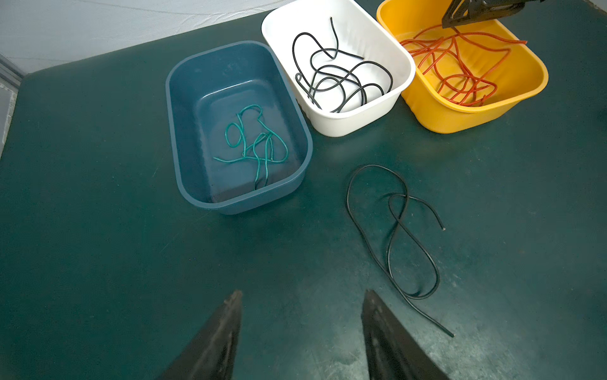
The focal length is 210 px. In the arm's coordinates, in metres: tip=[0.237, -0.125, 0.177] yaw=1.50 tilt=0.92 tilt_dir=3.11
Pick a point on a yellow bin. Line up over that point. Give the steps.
Yellow bin: at (519, 77)
Spot straight below the gripper: (304, 297)
Error right in the image ≈ 0.317 m
Error up in the image ≈ 0.265 m
Image right, in the arm's axes = (cos(yaw), sin(yaw)) = (cos(1.50), sin(1.50)) = (0.071, 0.997)
Image up, in the arm's axes = (-sin(yaw), cos(yaw)) = (-0.997, 0.071)
Move = error right · image right + error up · image up = 0.317 · (0.071, 0.997) + 0.265 · (-0.997, 0.071) = (-0.242, 0.335) m
Goal = tip + move = (0.237, -0.125) + (-0.242, 0.335) = (-0.005, 0.210) m
Length of the move = √((-0.242)² + 0.335²) = 0.413 m
Lined up already (within 0.02 m)? 0.413 ≥ 0.02, so no
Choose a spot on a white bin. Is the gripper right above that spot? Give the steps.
White bin: at (365, 40)
Spot straight below the gripper: (304, 297)
Error right in the image ≈ 0.111 m
Error up in the image ≈ 0.363 m
Image right, in the arm's axes = (cos(yaw), sin(yaw)) = (cos(1.50), sin(1.50)) = (0.071, 0.997)
Image up, in the arm's axes = (-sin(yaw), cos(yaw)) = (-0.997, 0.071)
Move = error right · image right + error up · image up = 0.111 · (0.071, 0.997) + 0.363 · (-0.997, 0.071) = (-0.354, 0.136) m
Goal = tip + move = (0.237, -0.125) + (-0.354, 0.136) = (-0.117, 0.011) m
Length of the move = √((-0.354)² + 0.136²) = 0.379 m
Lined up (within 0.02 m)? 0.379 ≥ 0.02, so no
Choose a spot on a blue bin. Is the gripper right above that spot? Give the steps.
Blue bin: at (232, 77)
Spot straight below the gripper: (304, 297)
Error right in the image ≈ -0.118 m
Error up in the image ≈ 0.318 m
Image right, in the arm's axes = (cos(yaw), sin(yaw)) = (cos(1.50), sin(1.50)) = (0.071, 0.997)
Image up, in the arm's axes = (-sin(yaw), cos(yaw)) = (-0.997, 0.071)
Move = error right · image right + error up · image up = -0.118 · (0.071, 0.997) + 0.318 · (-0.997, 0.071) = (-0.325, -0.095) m
Goal = tip + move = (0.237, -0.125) + (-0.325, -0.095) = (-0.088, -0.220) m
Length of the move = √((-0.325)² + (-0.095)²) = 0.339 m
Lined up (within 0.02 m)? 0.339 ≥ 0.02, so no
